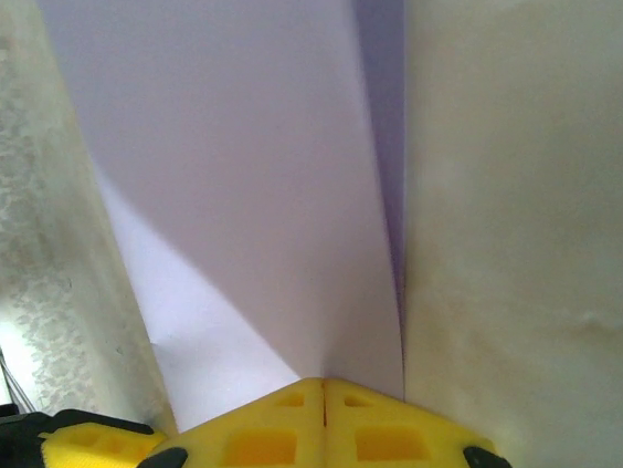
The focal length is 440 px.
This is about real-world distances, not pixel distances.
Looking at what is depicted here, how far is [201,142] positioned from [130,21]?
4.1cm

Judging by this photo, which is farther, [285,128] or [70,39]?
[70,39]

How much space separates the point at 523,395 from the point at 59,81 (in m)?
0.182

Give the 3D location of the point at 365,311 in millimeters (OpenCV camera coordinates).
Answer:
(10, 14, 79)

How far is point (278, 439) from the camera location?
7.1cm

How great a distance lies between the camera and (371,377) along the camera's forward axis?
0.272 ft

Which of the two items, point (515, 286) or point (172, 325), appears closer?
point (515, 286)

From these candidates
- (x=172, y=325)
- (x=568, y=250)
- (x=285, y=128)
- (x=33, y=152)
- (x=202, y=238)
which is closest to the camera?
(x=568, y=250)

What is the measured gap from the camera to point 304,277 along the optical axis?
0.290 ft

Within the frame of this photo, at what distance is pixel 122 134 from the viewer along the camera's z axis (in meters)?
0.136

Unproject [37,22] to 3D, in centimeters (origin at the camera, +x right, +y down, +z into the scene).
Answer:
(-10.5, -8.1, 16.8)

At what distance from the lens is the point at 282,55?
0.078 metres

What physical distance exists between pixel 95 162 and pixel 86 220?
38mm

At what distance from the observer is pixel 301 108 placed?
7.8cm

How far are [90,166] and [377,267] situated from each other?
134 mm

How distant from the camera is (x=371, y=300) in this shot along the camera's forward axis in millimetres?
77

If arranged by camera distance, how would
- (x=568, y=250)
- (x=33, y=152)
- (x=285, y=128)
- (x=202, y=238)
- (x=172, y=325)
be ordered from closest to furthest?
(x=568, y=250) < (x=285, y=128) < (x=202, y=238) < (x=172, y=325) < (x=33, y=152)

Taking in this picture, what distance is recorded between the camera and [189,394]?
5.86 inches

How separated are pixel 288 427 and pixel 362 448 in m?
0.013

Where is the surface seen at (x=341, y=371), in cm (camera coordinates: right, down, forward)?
(0.6, 2.8, 8.8)

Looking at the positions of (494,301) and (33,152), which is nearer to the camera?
(494,301)

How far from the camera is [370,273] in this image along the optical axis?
0.076m

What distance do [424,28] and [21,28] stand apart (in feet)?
0.630
